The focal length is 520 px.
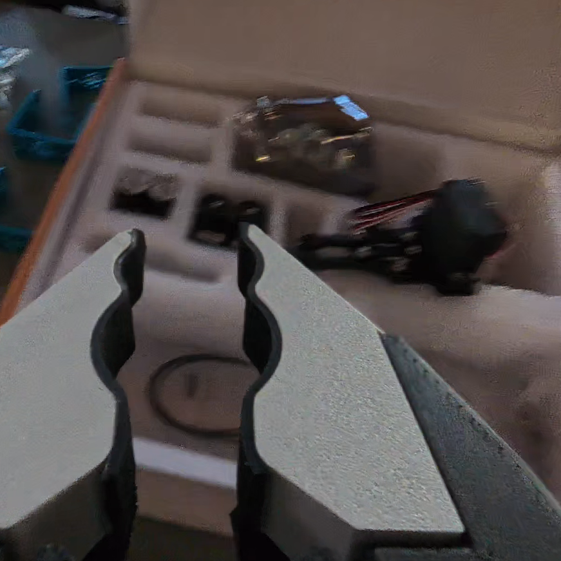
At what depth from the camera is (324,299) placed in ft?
0.352

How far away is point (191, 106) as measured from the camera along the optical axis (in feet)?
1.196

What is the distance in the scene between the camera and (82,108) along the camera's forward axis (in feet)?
1.467

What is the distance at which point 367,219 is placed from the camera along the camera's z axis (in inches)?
12.76

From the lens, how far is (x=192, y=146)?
1.144 feet

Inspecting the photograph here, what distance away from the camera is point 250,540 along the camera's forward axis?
269 mm

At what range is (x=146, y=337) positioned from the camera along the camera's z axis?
314mm

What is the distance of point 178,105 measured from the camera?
36.4 centimetres

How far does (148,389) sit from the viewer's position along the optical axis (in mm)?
305

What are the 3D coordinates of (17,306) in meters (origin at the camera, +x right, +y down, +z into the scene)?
(-0.131, 0.013, 0.237)
